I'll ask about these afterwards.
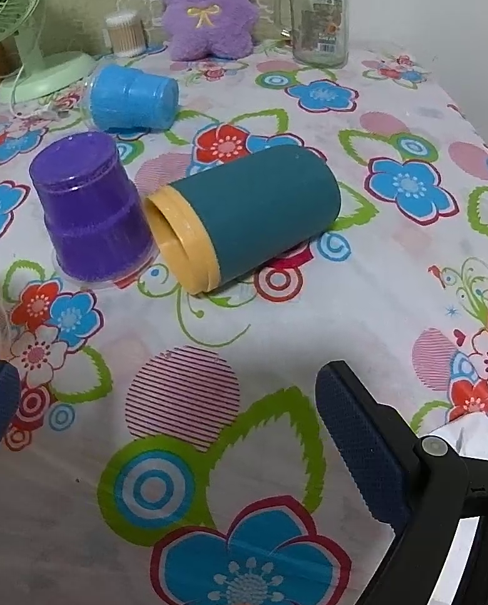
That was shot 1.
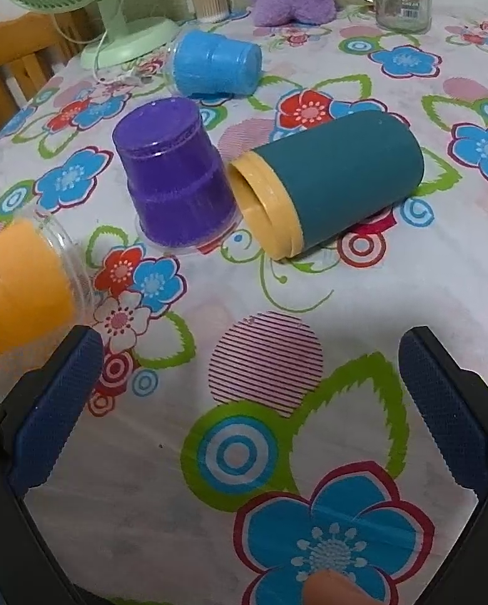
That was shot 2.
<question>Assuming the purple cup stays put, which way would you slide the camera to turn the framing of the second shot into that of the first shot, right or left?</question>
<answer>Right</answer>
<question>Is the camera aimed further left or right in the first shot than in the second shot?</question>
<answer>Right</answer>
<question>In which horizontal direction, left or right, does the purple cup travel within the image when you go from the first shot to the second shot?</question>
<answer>Right</answer>
